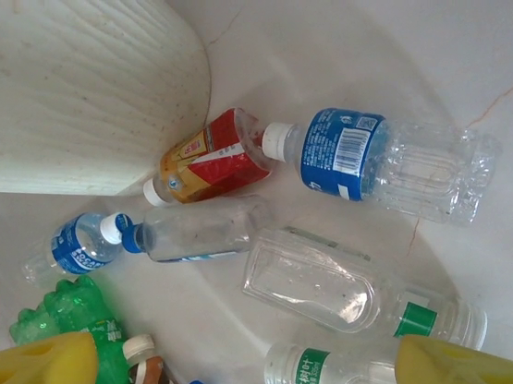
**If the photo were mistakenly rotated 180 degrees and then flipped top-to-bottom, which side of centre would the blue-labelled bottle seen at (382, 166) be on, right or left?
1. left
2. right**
1

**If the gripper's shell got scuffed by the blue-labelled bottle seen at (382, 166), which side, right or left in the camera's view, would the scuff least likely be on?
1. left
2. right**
1

